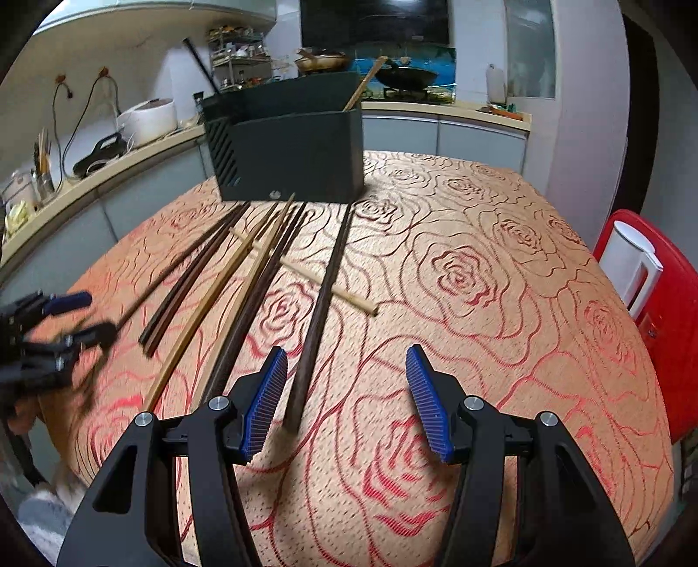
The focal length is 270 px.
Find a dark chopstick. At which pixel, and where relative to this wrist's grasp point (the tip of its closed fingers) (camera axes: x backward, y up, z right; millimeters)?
(323,297), offset (-55, 29, -17)

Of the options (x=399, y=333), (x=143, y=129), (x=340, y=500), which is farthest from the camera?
(x=143, y=129)

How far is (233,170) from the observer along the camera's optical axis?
32.2cm

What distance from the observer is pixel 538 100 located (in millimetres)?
634

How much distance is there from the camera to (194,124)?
3.209 feet

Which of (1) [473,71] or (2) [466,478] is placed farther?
(1) [473,71]

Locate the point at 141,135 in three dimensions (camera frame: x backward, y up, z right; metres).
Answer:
(-0.754, 0.642, -0.877)

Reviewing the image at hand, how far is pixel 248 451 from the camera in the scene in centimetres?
6.2

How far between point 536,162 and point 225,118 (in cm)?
100.7

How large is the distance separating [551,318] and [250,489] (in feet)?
0.732

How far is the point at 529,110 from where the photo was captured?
72.6cm

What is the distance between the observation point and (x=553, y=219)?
291 mm

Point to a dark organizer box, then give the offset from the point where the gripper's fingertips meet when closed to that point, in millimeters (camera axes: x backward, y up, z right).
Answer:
[292, 148], offset (-152, 199, -65)

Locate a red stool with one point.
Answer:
(672,349)

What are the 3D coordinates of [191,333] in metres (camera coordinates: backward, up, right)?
(-0.167, -0.033, -0.111)

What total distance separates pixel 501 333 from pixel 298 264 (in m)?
0.166

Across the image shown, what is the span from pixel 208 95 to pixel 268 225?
142.6 cm

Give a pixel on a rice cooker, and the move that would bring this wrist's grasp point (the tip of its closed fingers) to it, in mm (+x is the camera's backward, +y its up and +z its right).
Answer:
(148, 119), offset (-597, 735, -834)

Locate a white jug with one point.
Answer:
(632,271)

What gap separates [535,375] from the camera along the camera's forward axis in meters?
0.128

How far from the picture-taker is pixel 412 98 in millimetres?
1074

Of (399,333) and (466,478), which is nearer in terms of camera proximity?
(466,478)
